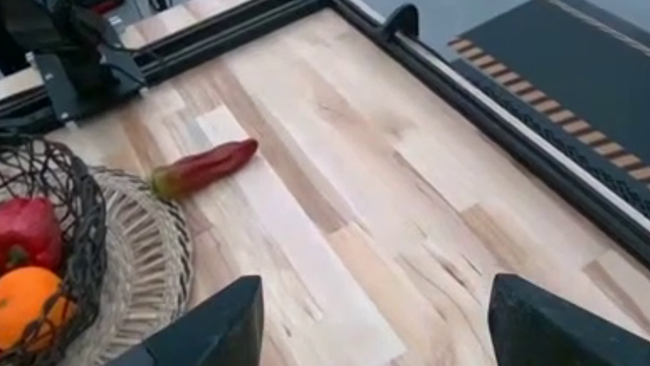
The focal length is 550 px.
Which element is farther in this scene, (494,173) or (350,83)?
(350,83)

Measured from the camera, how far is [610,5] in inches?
85.03

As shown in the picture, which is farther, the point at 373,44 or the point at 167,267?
the point at 373,44

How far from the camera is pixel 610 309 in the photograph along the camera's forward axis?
1.562 ft

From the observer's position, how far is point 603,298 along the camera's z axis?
485 millimetres

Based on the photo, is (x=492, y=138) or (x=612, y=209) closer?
(x=612, y=209)

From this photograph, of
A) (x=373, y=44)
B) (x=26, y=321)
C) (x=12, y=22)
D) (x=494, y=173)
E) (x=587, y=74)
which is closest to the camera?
(x=26, y=321)

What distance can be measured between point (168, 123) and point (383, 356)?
0.432 m

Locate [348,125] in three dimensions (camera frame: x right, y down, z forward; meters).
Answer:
(0.029, -0.070, 0.684)

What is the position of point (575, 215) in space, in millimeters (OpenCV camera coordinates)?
(250, 33, 548)

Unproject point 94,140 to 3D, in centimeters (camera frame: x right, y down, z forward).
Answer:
(-30.4, -5.6, 73.3)

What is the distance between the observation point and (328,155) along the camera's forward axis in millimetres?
653

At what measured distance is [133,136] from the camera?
72.8 centimetres

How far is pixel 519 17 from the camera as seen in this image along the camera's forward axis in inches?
86.11

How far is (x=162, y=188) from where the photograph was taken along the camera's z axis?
0.621 m

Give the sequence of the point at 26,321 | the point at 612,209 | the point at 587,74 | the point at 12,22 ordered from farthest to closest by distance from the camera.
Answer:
1. the point at 587,74
2. the point at 12,22
3. the point at 612,209
4. the point at 26,321

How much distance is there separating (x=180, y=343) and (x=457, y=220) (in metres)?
0.513

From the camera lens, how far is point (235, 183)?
64.4 centimetres

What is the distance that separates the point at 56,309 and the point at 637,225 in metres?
0.533

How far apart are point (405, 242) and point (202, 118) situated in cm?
33.3

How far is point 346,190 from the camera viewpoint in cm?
61.2

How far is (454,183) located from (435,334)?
18.0 cm

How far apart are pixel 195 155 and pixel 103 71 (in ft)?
0.729
